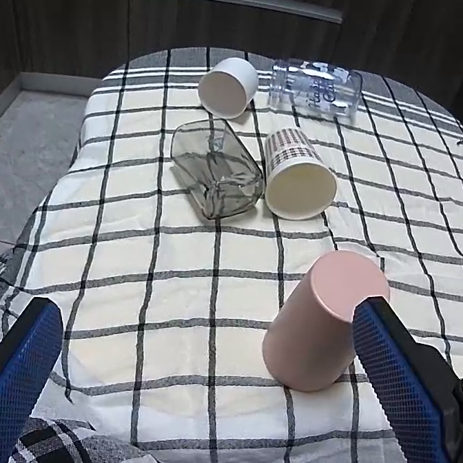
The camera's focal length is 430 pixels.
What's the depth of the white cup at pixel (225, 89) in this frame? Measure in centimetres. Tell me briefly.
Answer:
I'd estimate 53.0 centimeters.
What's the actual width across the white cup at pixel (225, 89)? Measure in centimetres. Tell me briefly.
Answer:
Approximately 8.4 centimeters.
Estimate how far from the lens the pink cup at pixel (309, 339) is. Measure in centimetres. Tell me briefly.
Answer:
The camera is 26.7 centimeters from the pink cup at pixel (309, 339).
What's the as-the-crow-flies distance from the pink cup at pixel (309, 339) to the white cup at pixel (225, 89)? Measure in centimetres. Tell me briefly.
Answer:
35.0 centimeters or so.
